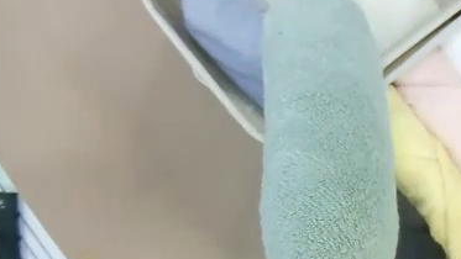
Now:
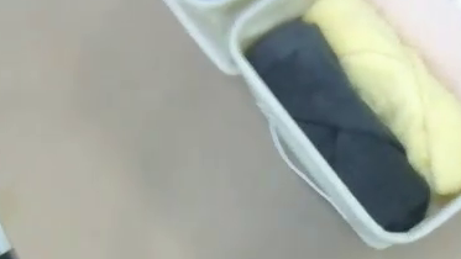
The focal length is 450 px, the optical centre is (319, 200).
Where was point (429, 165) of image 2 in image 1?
[448, 240]
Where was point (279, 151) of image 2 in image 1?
hidden
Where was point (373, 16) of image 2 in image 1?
[406, 111]
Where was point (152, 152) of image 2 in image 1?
[215, 213]
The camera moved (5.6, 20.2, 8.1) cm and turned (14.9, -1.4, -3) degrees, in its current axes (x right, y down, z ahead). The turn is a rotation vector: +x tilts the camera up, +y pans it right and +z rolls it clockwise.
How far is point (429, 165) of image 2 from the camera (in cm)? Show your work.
Match in image 1: (448, 240)
Lens distortion: small
With the camera's turn undone = (448, 240) rotated by (-14.9, 1.4, 3) degrees = (463, 372)
Disparity in y = 372 − 165 = 207 px
Pixels from centre = 372 − 200 = 172 px
Depth = (focal length × move down − pixels from centre × move ahead) ÷ disparity = (450 × 20.2 − 172 × 8.1) ÷ 207 = (9090 − 1393.2) ÷ 207 = 7696.8 ÷ 207 = 37.2 cm
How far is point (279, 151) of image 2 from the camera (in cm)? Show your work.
Match in image 1: hidden, so can't triangulate
Depth by eye ≈ 44.8 cm
